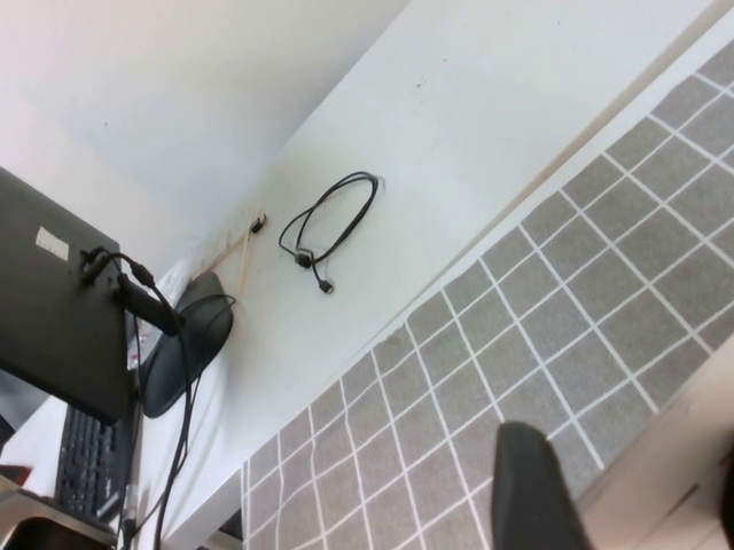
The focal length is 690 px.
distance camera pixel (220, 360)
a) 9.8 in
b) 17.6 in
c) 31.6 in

c) 31.6 in

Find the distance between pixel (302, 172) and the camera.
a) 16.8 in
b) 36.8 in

b) 36.8 in

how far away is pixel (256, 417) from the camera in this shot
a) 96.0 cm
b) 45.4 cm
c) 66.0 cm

c) 66.0 cm

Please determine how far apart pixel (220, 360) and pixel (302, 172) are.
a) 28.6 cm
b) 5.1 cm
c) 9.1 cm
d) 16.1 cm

a) 28.6 cm

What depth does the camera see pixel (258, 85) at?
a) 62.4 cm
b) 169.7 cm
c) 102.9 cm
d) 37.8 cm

c) 102.9 cm

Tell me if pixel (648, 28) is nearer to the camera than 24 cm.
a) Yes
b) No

b) No

